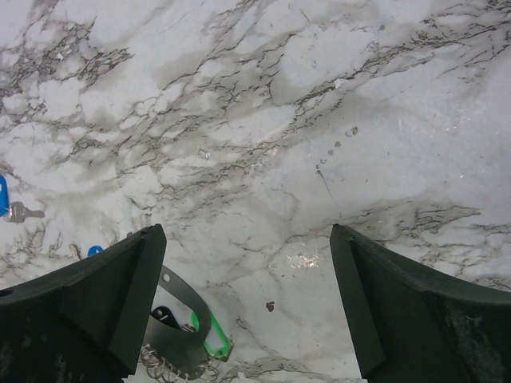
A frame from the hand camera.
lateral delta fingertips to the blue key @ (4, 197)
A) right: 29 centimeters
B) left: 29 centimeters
B
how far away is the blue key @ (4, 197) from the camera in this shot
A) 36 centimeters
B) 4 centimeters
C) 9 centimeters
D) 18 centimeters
A
